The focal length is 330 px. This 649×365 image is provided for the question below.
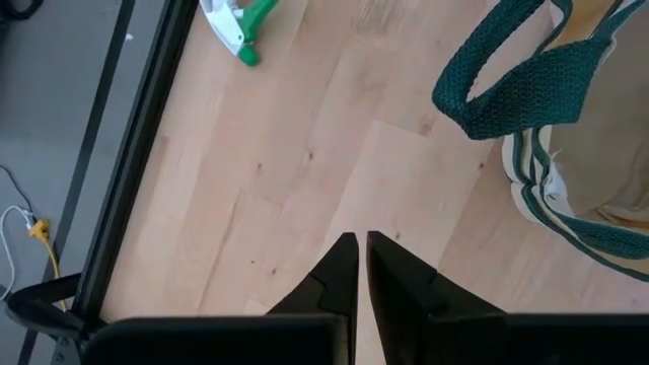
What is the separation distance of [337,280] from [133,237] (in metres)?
0.35

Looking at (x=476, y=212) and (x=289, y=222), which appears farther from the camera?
(x=289, y=222)

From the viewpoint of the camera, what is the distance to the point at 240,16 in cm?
28.5

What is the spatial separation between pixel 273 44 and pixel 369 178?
15.1cm

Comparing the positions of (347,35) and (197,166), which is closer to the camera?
(347,35)

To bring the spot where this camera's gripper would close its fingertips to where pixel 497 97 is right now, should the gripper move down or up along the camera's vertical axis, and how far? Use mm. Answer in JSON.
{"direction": "up", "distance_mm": 48}

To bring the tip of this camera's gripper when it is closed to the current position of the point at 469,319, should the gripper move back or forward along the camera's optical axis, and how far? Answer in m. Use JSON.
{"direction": "back", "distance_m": 0.067}

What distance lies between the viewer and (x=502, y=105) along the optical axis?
108 mm

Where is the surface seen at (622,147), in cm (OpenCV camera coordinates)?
(20.3, -2.6, 22.3)

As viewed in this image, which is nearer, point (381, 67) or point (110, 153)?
point (381, 67)

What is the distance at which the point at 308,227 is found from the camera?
291 millimetres

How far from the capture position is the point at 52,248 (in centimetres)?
156.3

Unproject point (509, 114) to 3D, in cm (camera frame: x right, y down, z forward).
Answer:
(6.0, -2.4, 10.8)

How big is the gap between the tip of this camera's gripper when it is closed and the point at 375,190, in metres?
0.17

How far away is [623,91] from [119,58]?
1.72m

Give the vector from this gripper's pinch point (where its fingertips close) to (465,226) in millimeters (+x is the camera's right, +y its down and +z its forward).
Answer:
(97, 12, 144)

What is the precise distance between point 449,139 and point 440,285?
0.21 meters

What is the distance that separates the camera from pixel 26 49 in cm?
158.7

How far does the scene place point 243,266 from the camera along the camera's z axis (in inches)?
12.22

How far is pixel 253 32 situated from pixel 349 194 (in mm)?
164

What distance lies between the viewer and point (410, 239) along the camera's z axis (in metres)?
0.27

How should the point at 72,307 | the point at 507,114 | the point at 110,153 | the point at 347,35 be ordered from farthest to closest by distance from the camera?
1. the point at 110,153
2. the point at 72,307
3. the point at 347,35
4. the point at 507,114

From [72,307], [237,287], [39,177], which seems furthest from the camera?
[39,177]

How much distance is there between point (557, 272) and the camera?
0.775ft

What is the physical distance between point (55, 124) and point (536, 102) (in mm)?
2002

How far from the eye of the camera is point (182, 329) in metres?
0.04

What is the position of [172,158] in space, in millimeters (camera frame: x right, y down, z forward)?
(-157, -28, 332)
